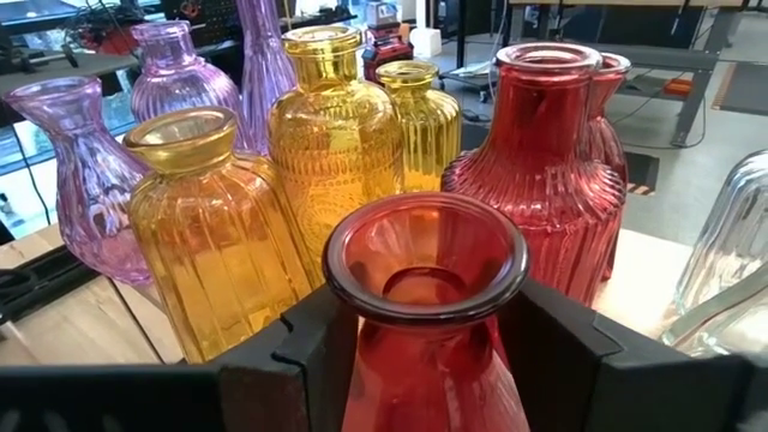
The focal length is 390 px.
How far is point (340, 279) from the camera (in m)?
0.080
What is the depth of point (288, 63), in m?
0.273
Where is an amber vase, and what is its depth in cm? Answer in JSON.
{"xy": [334, 127], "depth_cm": 16.4}
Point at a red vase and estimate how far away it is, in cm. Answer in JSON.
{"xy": [425, 257], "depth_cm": 10.3}
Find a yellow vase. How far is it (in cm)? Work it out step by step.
Location: (233, 268)
Edges: (145, 255), (283, 193)
Span in pixels = sqrt((283 - 145)^2 + (255 - 193)^2) = 151 px
Real span: about 5.1 cm
Distance = focal length * real span / span in pixels = 390 * 5.1 / 151 = 13.2 cm
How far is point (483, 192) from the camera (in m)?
0.123
